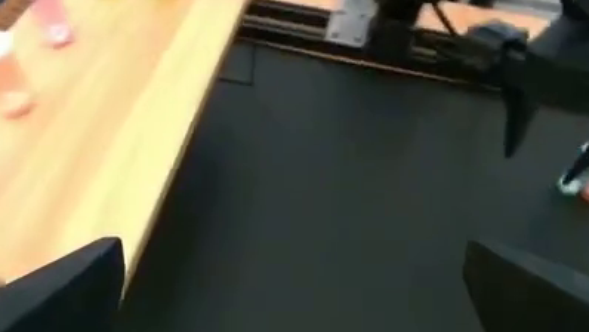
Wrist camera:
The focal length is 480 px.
The z-distance from the camera to pixel (475, 57) is 0.397 meters.
The image puts pixel (114, 291) at a depth of 0.097 meters.
Between pixel (281, 206) and pixel (378, 91), the one that comes first in depth is pixel (281, 206).
Relative to the camera, pixel (8, 119) sits at a depth of 0.346 meters.
